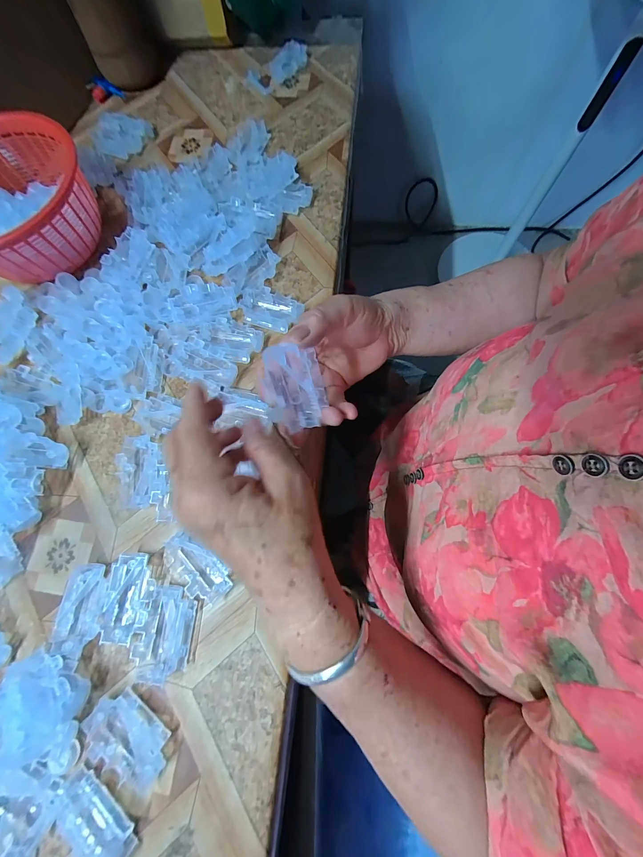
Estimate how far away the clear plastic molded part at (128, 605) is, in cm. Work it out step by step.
Opposite edges: (137, 553), (118, 644)
Physical size ≈ 8.0 cm
Size in the image = √((137 - 118)² + (644 - 553)²) = 93 px
Focal length ≈ 300 px
Depth = focal length · physical size / size in the image = 300 · 8.0 / 93 = 25.8 cm
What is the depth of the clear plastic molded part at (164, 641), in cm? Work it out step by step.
Opposite edges: (181, 588), (138, 681)
Physical size ≈ 8.6 cm
Size in the image = √((181 - 138)² + (681 - 588)²) = 102 px
Depth = focal length · physical size / size in the image = 300 · 8.6 / 102 = 25.3 cm
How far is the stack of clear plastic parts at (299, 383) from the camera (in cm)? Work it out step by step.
Opposite edges: (292, 342), (292, 435)
Physical size ≈ 7.0 cm
Size in the image = 435 - 342 = 93 px
Depth = focal length · physical size / size in the image = 300 · 7.0 / 93 = 22.6 cm
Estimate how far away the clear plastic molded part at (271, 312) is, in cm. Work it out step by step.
Opposite edges: (241, 296), (296, 322)
Physical size ≈ 6.6 cm
Size in the image = √((296 - 241)² + (322 - 296)²) = 61 px
Depth = focal length · physical size / size in the image = 300 · 6.6 / 61 = 32.5 cm
